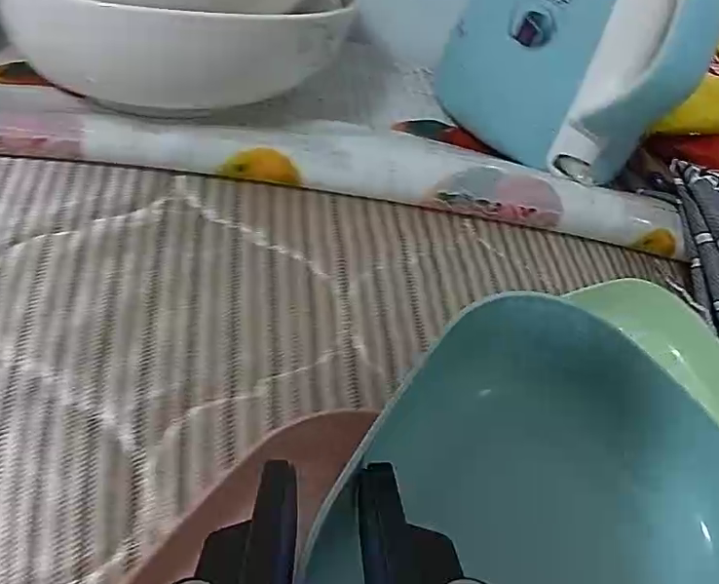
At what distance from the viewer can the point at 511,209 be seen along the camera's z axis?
0.31 meters

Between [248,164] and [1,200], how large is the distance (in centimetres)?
11.2

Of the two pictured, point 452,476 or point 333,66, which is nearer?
point 452,476

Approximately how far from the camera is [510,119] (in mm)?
338

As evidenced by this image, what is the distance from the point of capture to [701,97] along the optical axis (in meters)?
0.39

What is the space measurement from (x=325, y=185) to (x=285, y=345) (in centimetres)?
8.9

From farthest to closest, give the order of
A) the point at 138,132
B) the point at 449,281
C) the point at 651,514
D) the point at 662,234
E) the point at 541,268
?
the point at 662,234 > the point at 541,268 > the point at 449,281 > the point at 138,132 > the point at 651,514

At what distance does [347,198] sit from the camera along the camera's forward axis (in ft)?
0.96

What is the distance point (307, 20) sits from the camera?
23.5 cm

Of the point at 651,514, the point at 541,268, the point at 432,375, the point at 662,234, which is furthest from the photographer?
the point at 662,234

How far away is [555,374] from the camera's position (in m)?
0.16

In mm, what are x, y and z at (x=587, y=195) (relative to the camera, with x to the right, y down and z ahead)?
(129, -55, 320)

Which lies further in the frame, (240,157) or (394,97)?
(394,97)

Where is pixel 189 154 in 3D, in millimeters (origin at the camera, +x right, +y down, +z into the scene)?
(-75, -62, 256)

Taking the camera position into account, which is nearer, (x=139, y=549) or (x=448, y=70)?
(x=139, y=549)

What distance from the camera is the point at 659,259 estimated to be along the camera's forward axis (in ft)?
1.19

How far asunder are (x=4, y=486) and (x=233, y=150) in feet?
0.56

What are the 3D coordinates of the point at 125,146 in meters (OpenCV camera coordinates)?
(-0.103, -0.066, 0.247)

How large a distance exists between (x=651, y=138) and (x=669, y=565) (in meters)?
0.35

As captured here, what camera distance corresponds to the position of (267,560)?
0.08 metres

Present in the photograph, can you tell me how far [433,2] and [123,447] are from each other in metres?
0.38

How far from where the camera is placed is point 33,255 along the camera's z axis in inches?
8.34

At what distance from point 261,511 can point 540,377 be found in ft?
0.30
